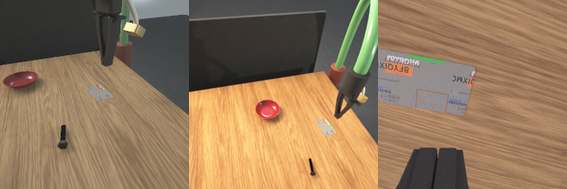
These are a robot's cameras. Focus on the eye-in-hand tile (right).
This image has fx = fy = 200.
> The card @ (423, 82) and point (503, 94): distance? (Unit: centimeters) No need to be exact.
8
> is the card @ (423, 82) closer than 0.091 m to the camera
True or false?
false
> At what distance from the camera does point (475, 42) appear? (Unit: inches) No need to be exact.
7
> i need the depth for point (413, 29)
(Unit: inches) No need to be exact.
6
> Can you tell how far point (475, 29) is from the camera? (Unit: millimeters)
164
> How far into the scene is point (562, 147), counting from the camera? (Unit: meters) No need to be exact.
0.23
